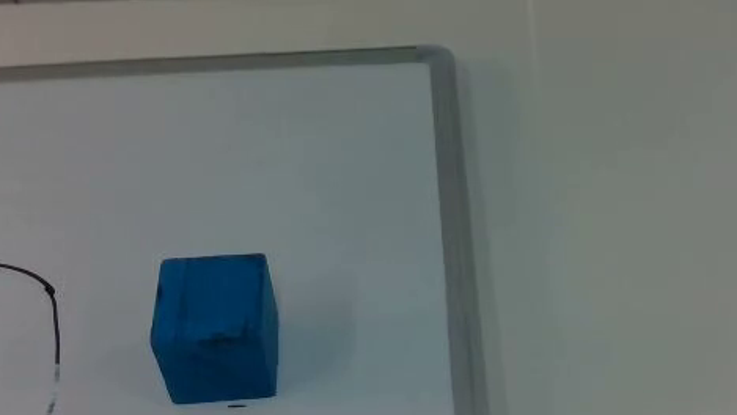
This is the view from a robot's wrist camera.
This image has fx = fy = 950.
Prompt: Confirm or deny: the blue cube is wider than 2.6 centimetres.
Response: yep

